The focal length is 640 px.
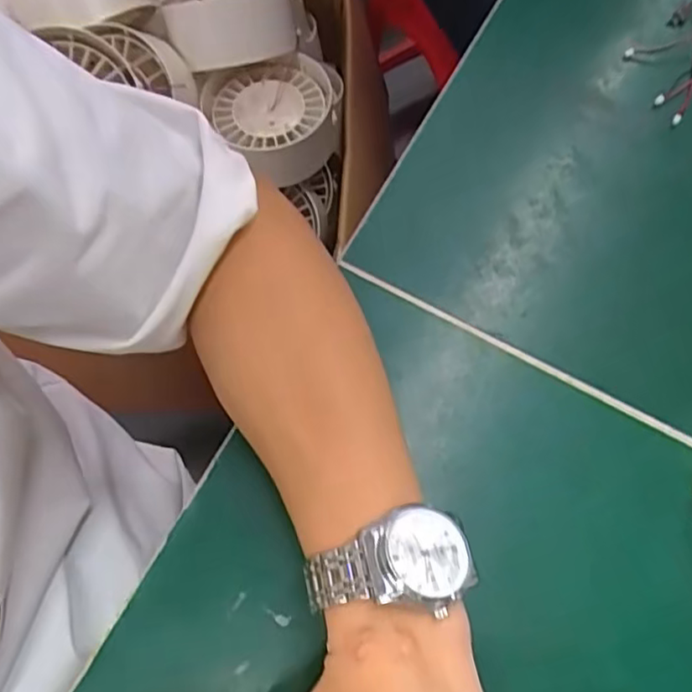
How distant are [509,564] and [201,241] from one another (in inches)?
8.67

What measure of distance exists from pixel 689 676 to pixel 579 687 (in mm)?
50

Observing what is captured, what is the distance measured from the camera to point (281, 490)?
29.4 cm

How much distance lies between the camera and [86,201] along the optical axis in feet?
0.728

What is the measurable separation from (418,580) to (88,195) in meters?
0.182

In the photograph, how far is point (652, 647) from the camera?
0.984 ft

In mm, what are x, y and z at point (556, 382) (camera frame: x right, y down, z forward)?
(111, 19, 336)

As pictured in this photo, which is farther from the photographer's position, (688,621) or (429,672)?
(688,621)

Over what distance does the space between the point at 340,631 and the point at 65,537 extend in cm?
21.4

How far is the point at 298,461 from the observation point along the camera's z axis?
0.294 meters

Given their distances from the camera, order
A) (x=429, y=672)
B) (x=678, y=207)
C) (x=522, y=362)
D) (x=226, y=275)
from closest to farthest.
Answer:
1. (x=429, y=672)
2. (x=226, y=275)
3. (x=522, y=362)
4. (x=678, y=207)

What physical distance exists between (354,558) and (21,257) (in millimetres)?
160

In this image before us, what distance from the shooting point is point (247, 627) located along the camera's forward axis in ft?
0.941

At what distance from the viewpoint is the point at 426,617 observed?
0.232 meters

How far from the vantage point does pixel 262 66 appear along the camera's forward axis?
0.780 meters

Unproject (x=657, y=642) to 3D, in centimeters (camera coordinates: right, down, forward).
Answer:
(14.7, 14.1, 30.0)

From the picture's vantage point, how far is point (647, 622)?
12.00 inches

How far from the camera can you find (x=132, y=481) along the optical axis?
1.442 feet

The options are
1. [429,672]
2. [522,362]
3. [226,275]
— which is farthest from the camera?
[522,362]

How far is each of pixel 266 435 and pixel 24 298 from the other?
116mm

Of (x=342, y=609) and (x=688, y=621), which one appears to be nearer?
(x=342, y=609)

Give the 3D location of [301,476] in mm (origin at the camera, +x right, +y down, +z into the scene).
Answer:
(-21, 60, 295)

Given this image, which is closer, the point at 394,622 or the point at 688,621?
the point at 394,622
